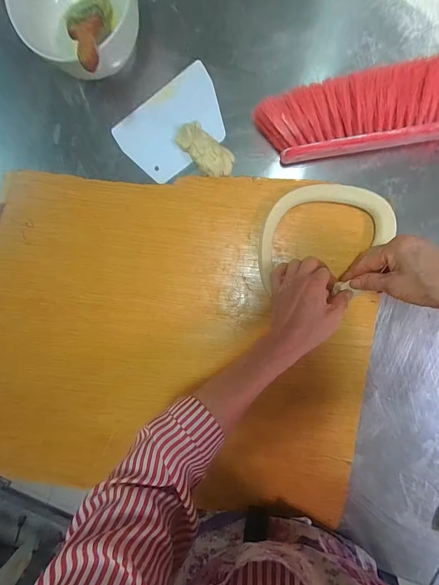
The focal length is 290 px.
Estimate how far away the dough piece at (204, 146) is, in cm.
38.6
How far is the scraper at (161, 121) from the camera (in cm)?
39.6
